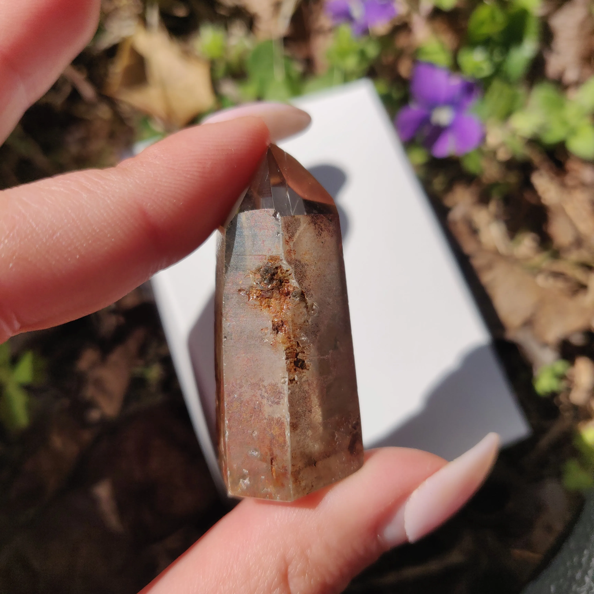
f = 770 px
> Find the depth of the polished crystal tower near 282,341. Report lengths in mm.
Estimated at 96 mm.
> Checking: how far is the polished crystal tower near 282,341 from the surface at 372,414 in mm?
Best guess: 41 mm.
> Does the surface at 7,219 lie beyond 50 mm of the camera? (Y/N)
Y
> The surface at 330,292 or the surface at 385,208, which one's closer?
That's the surface at 330,292.
